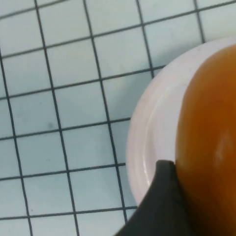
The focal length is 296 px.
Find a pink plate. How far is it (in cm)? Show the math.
Position in the image: (149, 123)
Edge pixels: (128, 178), (208, 41)
Size in the image = sqrt((208 - 128)^2 + (178 - 41)^2) = 159 px
Real size ≈ 12.7 cm
Distance from the camera = focal length * real size / size in the image = 296 * 12.7 / 159 = 23.6 cm
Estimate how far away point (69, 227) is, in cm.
28.0
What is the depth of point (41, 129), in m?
0.286
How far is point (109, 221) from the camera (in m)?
0.271
